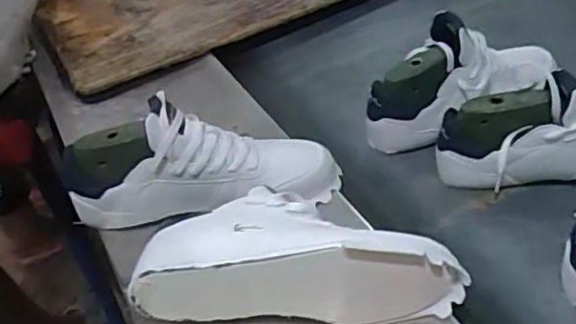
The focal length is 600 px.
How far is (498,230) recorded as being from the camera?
0.640 m

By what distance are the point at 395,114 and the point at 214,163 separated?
23.3cm

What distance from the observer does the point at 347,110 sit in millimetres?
792

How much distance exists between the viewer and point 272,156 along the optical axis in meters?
0.646

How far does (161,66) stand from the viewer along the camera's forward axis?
0.860 meters

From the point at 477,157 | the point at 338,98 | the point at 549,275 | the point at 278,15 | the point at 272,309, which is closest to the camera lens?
the point at 272,309

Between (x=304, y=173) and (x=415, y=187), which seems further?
(x=415, y=187)

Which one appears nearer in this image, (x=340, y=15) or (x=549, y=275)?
(x=549, y=275)

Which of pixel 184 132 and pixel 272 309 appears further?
pixel 184 132

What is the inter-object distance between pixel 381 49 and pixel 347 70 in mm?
70

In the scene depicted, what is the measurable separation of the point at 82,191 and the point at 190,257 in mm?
170

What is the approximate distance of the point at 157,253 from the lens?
518 mm

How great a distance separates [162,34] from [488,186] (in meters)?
0.535

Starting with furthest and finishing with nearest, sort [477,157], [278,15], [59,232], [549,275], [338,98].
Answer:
[59,232], [278,15], [338,98], [477,157], [549,275]

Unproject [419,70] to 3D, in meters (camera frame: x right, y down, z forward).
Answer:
(0.154, -0.108, 0.699)

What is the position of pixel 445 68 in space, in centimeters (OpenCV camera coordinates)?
(18.3, -10.9, 69.4)

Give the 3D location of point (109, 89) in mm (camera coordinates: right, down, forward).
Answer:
(-247, -101, 833)

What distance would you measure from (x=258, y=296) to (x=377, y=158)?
281 millimetres

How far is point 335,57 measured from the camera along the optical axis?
2.990ft

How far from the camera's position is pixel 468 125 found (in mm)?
640

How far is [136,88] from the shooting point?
2.743 ft

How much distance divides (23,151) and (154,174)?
41.1 centimetres

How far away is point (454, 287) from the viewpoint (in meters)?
0.501
